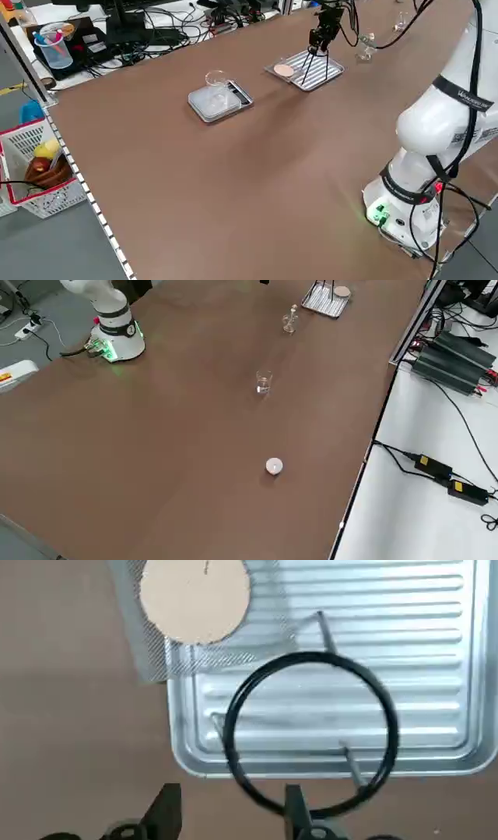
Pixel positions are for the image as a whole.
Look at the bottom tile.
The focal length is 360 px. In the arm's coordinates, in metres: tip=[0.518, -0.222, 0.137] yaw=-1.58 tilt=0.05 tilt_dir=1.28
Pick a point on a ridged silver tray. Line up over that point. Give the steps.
Ridged silver tray: at (470, 644)
Spot straight below the gripper: (253, 728)
Offset right in the picture: about 0.167 m
Offset up in the picture: about 0.069 m
Picture right, in the arm's axes = (cos(yaw), sin(yaw)) = (cos(-1.58), sin(-1.58)) = (-0.009, -1.000)
Picture up, in the arm's axes = (-sin(yaw), cos(yaw)) = (1.000, -0.009)
Move = offset right * picture right + offset up * picture up = 0.167 * (-0.009, -1.000) + 0.069 * (1.000, -0.009) = (0.067, -0.168) m
New position = tip + move = (0.518, -0.222) + (0.067, -0.168) = (0.585, -0.390) m
Length of the move = sqrt(0.067^2 + (-0.168)^2) = 0.181 m
Lined up to begin with (within 0.02 m)? 0.181 >= 0.02, so no
